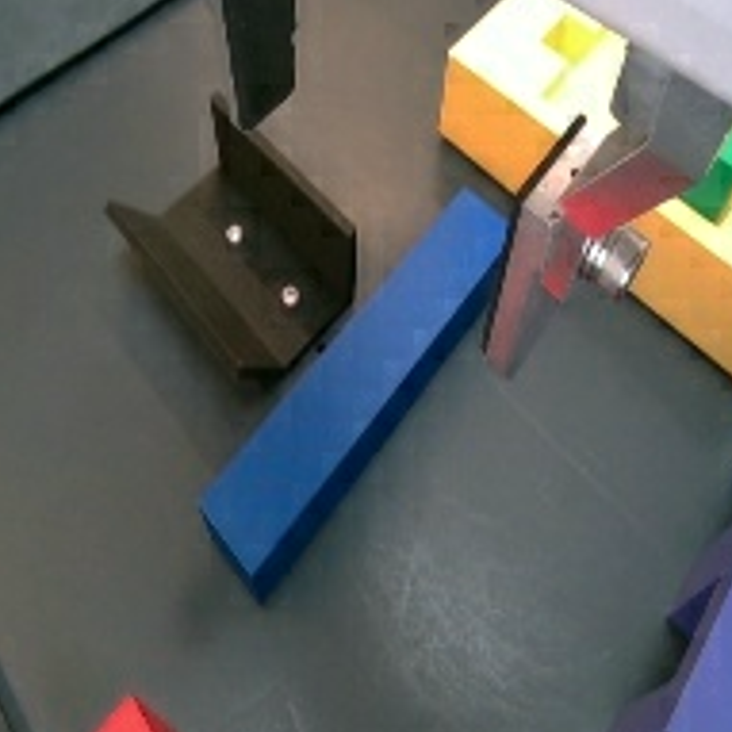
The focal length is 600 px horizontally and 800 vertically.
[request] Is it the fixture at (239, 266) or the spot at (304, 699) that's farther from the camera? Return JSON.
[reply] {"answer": "fixture at (239, 266)"}
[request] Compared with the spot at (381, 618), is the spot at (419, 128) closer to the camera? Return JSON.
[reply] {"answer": false}
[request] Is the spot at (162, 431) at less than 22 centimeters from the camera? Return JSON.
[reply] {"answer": false}
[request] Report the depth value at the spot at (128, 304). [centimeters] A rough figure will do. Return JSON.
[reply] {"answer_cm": 35}
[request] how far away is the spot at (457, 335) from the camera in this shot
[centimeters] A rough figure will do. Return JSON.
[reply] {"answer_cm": 34}
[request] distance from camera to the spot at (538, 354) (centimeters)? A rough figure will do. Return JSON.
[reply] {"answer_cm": 35}
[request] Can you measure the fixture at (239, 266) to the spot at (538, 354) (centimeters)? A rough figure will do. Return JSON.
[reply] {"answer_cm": 18}
